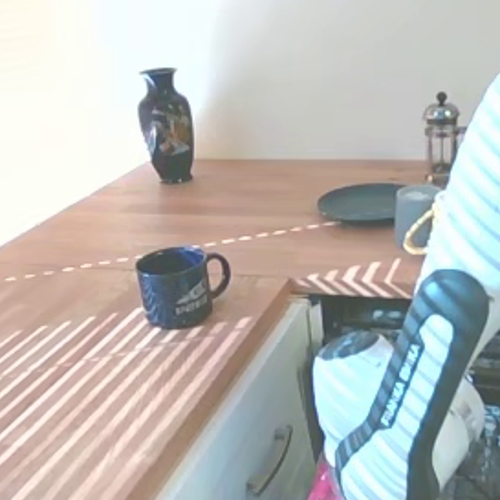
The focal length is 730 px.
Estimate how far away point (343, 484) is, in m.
0.78
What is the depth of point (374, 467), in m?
0.65
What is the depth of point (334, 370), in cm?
74.1
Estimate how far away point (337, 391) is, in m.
0.74
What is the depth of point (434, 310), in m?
0.61
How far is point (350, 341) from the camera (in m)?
0.77
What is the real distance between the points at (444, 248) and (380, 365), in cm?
17.0
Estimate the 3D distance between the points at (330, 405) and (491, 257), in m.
0.25
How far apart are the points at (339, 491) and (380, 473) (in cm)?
15.8
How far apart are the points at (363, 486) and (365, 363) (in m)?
0.13
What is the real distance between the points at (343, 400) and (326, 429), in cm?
4.6
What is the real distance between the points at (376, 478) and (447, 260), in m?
0.21
